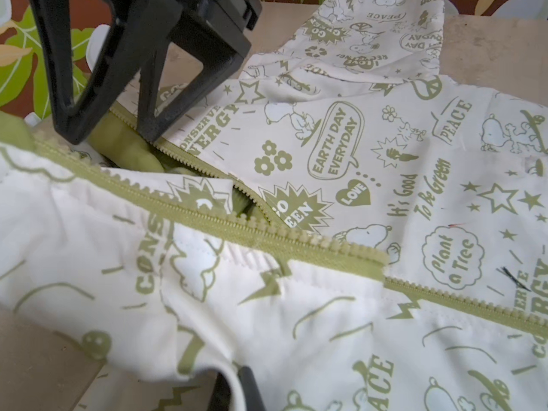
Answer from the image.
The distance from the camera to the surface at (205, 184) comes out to 8.0 inches.
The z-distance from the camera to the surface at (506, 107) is 11.9 inches.
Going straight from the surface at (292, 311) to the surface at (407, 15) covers 19.4 inches.
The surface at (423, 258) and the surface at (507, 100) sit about 7.6 inches from each other.
